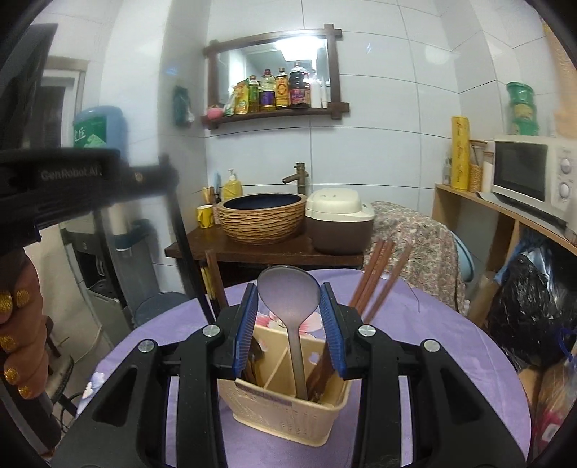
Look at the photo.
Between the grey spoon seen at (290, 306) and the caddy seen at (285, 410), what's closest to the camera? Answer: the grey spoon
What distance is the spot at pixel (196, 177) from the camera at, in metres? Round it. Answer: roughly 1.07 metres
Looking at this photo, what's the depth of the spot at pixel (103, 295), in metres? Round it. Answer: roughly 0.72 metres
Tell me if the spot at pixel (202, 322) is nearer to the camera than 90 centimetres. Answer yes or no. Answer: yes
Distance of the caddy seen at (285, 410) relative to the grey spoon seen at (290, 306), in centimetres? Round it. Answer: roughly 12 centimetres
